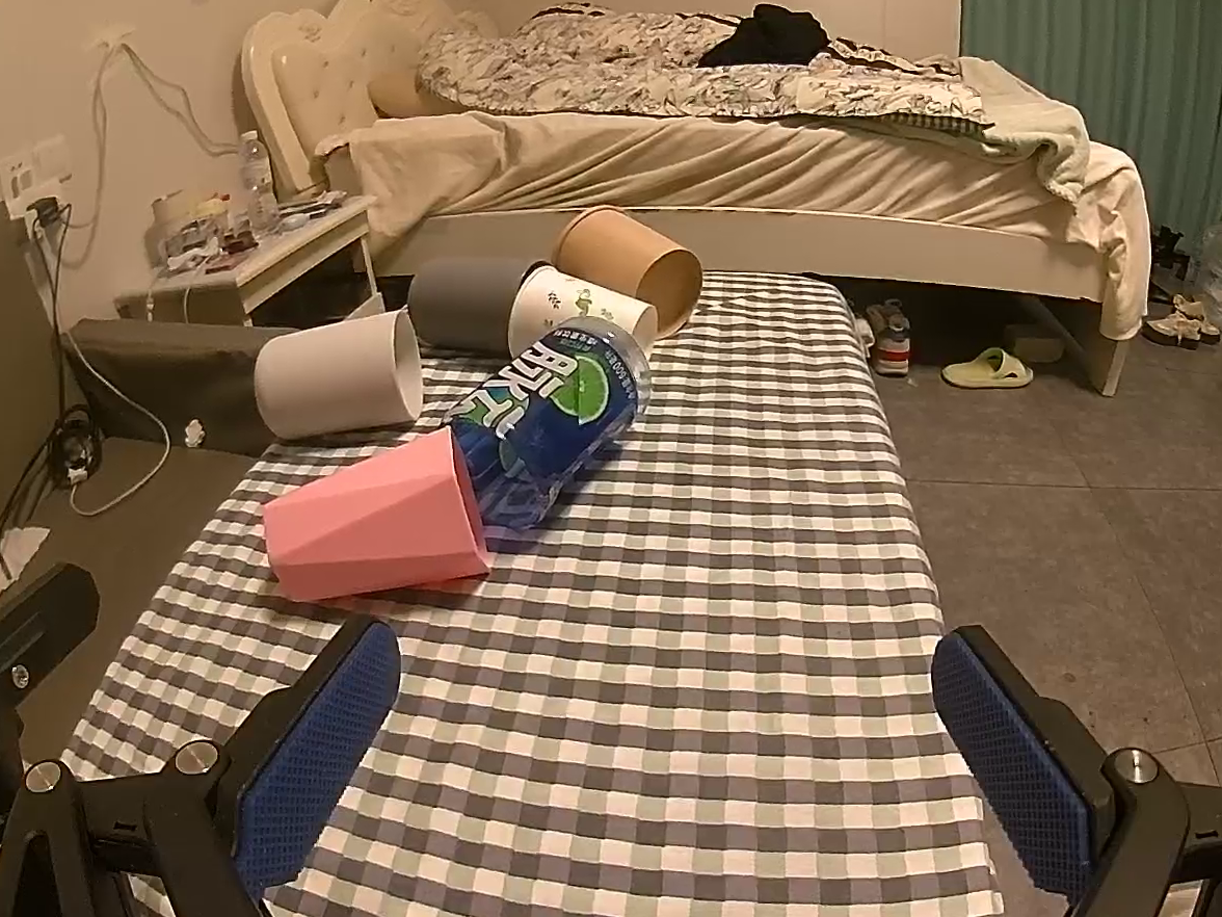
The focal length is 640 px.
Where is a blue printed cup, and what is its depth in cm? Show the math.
Location: (556, 422)
Edge pixels: (492, 377), (589, 464)
Apparent span = √((589 − 492)² + (464 − 377)²) = 130 px
True span ≈ 6.2 cm
Distance from the camera = focal length × true span / apparent span = 640 × 6.2 / 130 = 30.5 cm
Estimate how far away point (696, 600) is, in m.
0.27
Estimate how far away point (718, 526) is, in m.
0.31
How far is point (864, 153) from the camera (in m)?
1.16
